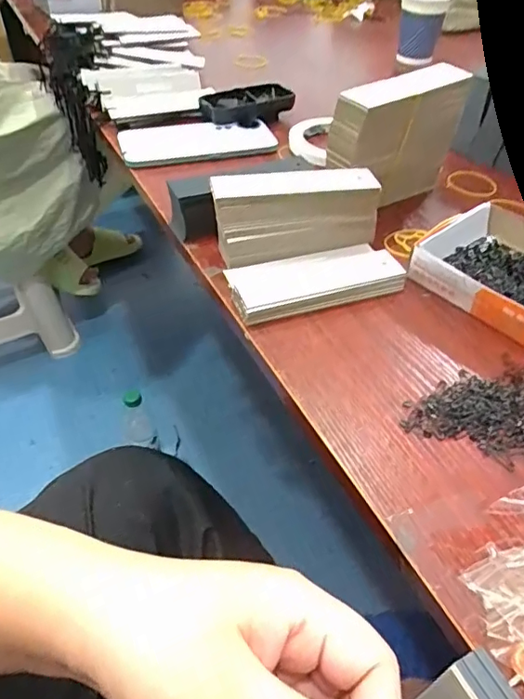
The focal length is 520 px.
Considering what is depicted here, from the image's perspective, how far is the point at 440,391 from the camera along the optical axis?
1.070ft

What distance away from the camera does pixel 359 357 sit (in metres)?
0.351

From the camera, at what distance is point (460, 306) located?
38.5 cm

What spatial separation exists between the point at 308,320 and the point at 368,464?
123mm

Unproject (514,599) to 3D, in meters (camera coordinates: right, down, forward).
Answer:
(0.113, 0.112, 0.235)

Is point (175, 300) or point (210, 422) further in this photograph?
point (175, 300)

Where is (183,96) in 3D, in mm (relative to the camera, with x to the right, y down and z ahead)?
(-94, -305, 631)

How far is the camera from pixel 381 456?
0.961 feet

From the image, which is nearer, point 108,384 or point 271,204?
point 271,204

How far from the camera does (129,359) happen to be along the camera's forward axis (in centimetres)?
136.4

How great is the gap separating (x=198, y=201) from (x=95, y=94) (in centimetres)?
32.4

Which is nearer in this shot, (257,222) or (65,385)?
(257,222)

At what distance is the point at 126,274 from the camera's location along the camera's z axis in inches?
69.54

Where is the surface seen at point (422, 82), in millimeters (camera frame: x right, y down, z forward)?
(127, -211, 414)

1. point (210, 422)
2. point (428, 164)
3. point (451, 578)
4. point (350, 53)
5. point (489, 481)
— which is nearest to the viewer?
point (451, 578)

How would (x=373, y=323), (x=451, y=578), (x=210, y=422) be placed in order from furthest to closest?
(x=210, y=422) > (x=373, y=323) > (x=451, y=578)

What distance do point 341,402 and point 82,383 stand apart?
1.110m

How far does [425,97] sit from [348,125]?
0.250 ft

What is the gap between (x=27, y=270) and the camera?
1.164m

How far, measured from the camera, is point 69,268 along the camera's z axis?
1350 mm

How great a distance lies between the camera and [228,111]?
591 millimetres

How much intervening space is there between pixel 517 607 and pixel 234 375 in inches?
42.18

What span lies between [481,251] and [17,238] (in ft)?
3.173
